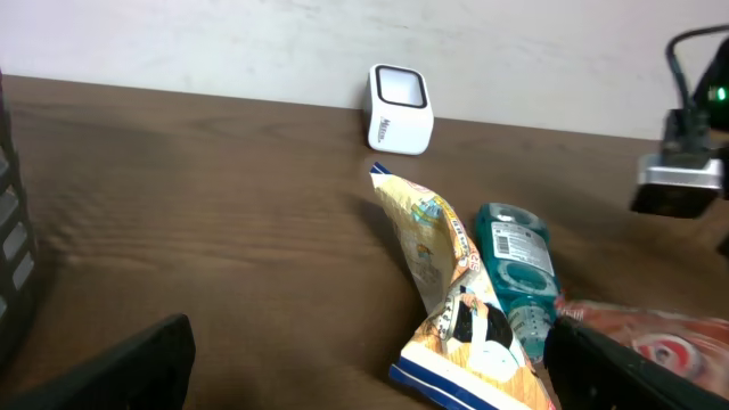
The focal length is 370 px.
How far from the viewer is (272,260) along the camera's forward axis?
319 mm

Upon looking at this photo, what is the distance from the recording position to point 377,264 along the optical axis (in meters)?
0.342

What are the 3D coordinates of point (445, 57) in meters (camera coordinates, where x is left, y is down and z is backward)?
(-0.130, -0.245, -0.608)

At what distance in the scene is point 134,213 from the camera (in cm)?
32.9

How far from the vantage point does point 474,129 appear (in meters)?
0.668

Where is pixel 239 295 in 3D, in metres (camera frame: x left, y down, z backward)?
(0.098, 0.069, -0.283)

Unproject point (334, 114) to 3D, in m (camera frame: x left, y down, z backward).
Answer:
(0.052, -0.146, -0.589)

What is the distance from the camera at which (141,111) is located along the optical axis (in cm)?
47.3

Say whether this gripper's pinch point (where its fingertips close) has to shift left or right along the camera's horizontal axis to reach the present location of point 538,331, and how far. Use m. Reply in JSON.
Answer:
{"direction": "right", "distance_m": 0.128}

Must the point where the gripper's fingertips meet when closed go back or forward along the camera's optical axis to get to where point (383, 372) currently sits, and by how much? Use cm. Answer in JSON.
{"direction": "forward", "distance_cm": 16.3}

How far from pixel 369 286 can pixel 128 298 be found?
0.182m

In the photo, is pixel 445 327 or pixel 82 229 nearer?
pixel 445 327

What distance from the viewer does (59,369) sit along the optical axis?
0.216m

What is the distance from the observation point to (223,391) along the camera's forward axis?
22.6 cm

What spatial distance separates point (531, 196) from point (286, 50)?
0.408 meters

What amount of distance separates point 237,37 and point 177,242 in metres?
0.337

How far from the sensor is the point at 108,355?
7.1 cm

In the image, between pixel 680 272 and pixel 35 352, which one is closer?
pixel 35 352

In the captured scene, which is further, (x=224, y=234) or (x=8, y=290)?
(x=224, y=234)

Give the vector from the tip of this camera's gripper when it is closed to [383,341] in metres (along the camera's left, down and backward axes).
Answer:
(-0.013, 0.068, -0.183)

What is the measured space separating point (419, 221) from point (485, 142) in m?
0.382

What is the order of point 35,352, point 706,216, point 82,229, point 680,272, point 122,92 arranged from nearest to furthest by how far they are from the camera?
point 35,352, point 82,229, point 680,272, point 122,92, point 706,216

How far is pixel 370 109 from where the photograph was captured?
0.509 meters

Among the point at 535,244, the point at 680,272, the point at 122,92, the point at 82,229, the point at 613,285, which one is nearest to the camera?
the point at 82,229

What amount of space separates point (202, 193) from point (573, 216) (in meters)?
0.457

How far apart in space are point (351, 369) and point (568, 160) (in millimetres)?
570

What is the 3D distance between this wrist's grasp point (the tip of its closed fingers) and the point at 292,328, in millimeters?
192
